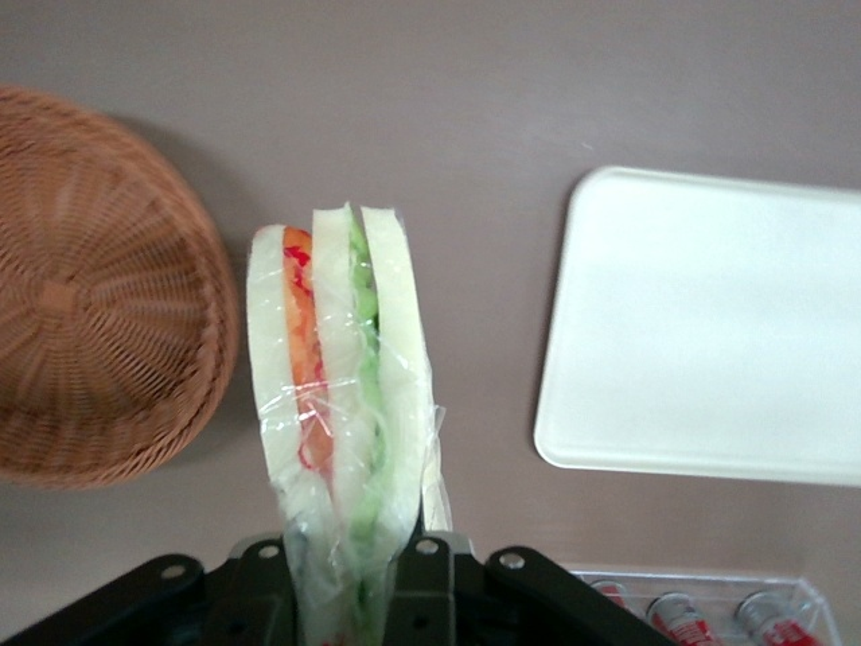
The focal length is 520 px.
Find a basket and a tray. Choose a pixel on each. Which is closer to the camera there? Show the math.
Basket: pixel (94, 296), depth ≈ 40.7 cm
Tray: pixel (712, 323), depth ≈ 45.7 cm
Comparison: 40.7 < 45.7
Closer to the camera: basket
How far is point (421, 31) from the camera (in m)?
0.387
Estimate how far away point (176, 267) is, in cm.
40.5
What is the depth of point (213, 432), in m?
0.462
